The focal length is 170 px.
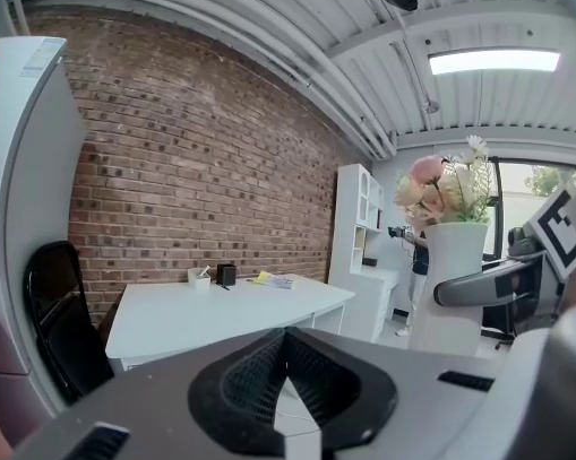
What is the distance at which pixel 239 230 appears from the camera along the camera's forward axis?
1121mm

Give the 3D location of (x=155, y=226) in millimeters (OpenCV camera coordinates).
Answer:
(-702, -25, 766)

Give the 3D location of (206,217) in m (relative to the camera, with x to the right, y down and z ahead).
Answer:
(-0.488, -0.078, 0.962)

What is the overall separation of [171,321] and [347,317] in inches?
62.23

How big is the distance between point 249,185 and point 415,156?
2.604m

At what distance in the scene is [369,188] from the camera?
1814 millimetres

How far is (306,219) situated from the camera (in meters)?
1.576

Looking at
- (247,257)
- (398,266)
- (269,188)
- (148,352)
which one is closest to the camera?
(148,352)

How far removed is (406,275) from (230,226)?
243.5cm

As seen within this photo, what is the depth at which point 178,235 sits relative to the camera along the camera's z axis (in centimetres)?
85.1

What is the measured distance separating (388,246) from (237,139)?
2.420 meters

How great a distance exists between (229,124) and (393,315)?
2.954 m

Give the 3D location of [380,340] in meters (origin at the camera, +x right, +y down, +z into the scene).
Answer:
(1.018, 1.186, 1.519)

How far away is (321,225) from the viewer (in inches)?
68.69

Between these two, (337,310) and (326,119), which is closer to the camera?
(337,310)

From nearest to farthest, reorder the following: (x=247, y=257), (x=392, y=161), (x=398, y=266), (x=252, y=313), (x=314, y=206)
(x=252, y=313) < (x=247, y=257) < (x=314, y=206) < (x=398, y=266) < (x=392, y=161)

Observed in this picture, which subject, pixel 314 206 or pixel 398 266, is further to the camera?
pixel 398 266

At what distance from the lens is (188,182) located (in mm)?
877

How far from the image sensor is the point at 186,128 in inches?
32.85

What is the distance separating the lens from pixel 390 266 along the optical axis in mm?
2303

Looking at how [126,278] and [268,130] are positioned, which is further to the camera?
[268,130]

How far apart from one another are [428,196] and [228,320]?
2.159 feet

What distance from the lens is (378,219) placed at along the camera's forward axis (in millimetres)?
2176
